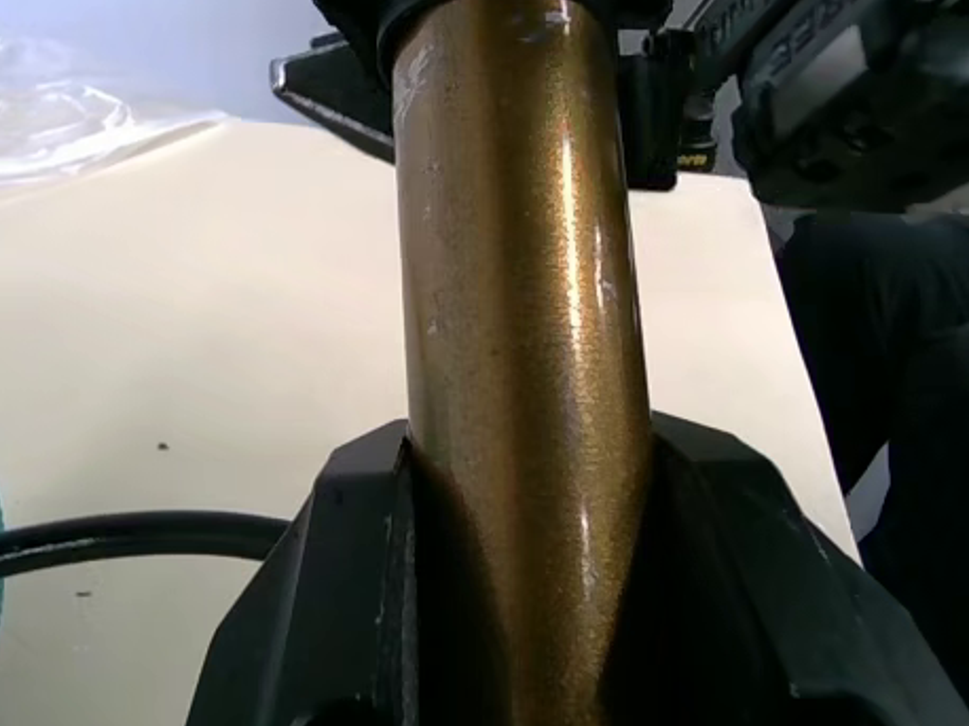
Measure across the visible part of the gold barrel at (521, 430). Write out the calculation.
Real span ≈ 2.2 cm
Endpoints: (413, 436), (648, 425)
Span in pixels = sqrt((648 - 413)^2 + (436 - 425)^2) = 235 px
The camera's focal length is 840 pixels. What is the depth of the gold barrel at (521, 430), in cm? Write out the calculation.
Distance = focal length * real span / span in pixels = 840 * 2.2 / 235 = 7.9 cm
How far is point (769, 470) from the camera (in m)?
0.07
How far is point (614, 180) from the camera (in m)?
0.09
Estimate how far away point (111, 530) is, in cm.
11.7
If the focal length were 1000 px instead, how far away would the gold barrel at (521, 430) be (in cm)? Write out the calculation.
Distance = focal length * real span / span in pixels = 1000 * 2.2 / 235 = 9.4 cm
